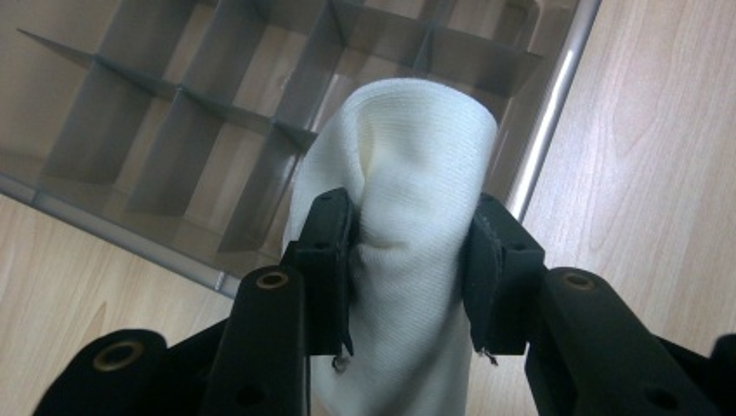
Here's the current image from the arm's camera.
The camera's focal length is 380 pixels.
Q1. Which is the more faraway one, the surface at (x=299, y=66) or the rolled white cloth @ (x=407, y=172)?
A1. surface at (x=299, y=66)

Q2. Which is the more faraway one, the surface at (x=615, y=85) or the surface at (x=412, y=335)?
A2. surface at (x=615, y=85)

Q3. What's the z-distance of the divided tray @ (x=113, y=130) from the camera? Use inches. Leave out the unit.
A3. 9.8

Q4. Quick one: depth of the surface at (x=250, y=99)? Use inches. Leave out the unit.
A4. 10.3

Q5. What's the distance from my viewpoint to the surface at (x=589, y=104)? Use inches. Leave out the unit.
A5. 9.2

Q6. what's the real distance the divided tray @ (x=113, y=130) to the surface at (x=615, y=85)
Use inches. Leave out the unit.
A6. 12.8

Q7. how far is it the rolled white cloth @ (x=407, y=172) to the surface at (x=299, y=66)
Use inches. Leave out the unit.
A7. 5.7

